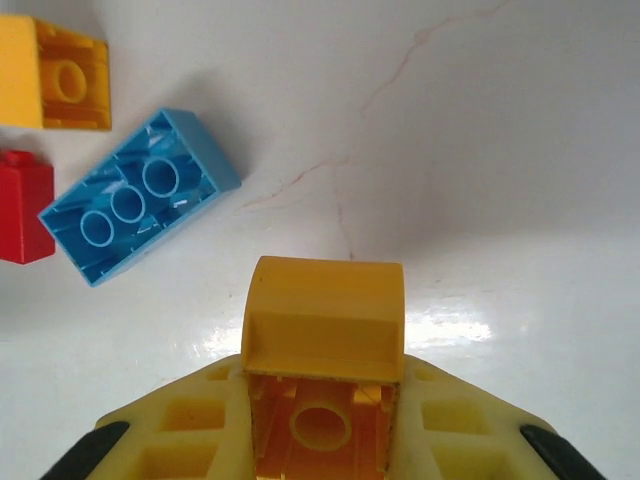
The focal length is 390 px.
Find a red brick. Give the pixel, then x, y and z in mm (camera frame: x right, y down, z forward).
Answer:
[22, 205], at (-113, -13, 148)

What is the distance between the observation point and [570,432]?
0.475 ft

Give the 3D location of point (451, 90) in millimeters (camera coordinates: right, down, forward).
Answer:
(43, -48, 125)

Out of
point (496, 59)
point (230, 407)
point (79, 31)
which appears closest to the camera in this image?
point (230, 407)

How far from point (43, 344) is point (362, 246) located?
0.16m

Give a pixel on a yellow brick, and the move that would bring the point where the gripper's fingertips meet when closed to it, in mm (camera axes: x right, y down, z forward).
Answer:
(325, 310), offset (0, -20, -17)

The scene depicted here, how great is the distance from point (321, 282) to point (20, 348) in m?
0.18

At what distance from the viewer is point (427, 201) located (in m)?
0.13

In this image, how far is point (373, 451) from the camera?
0.08m

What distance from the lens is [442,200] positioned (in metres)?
0.13

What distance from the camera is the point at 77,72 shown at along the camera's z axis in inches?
5.17

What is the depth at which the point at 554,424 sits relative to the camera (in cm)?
14.5

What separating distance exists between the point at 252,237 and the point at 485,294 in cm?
8.7

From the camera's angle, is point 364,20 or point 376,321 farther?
point 364,20

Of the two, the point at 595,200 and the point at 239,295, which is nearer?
the point at 595,200

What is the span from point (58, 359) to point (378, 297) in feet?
0.57

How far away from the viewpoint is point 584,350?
137mm

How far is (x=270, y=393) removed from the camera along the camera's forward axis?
8.1cm

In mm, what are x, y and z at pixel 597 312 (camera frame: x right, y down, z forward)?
(95, 25, 133)

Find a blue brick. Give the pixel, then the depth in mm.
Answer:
(140,210), 135 mm
